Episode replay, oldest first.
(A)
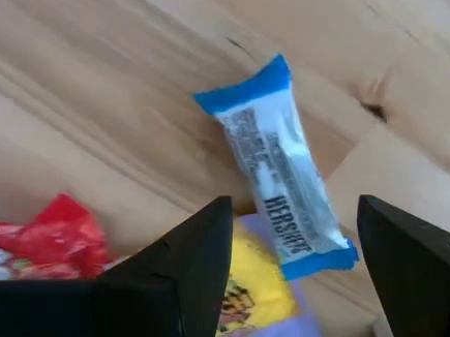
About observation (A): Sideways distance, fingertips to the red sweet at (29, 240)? 4.0 inches left
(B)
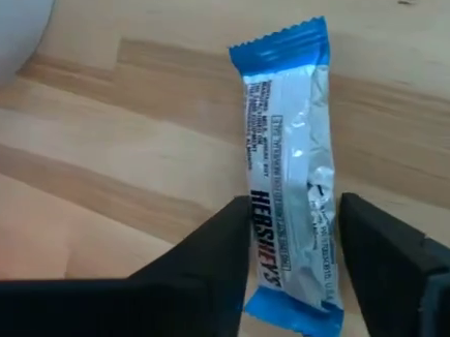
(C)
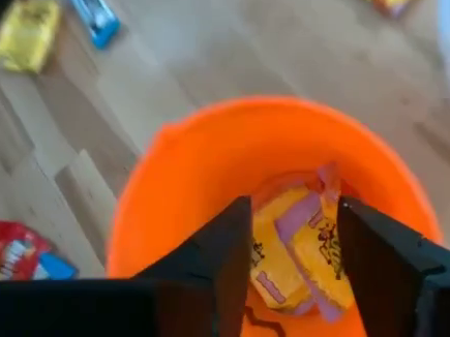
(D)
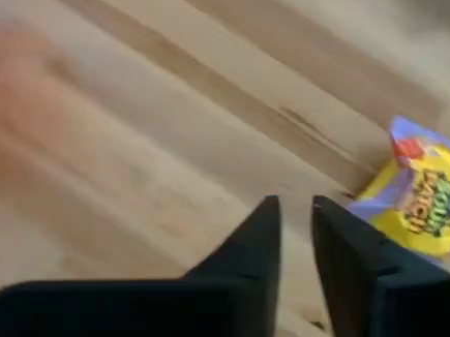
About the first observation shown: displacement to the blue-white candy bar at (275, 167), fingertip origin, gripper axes 0.3 inches left, 0.3 inches up, 0.5 inches forward
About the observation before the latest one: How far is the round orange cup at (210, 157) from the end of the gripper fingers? 3.5 inches
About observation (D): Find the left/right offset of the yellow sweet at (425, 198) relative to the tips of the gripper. 3.3 inches right
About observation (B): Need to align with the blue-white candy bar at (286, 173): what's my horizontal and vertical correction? 0.2 inches left, 0.7 inches up
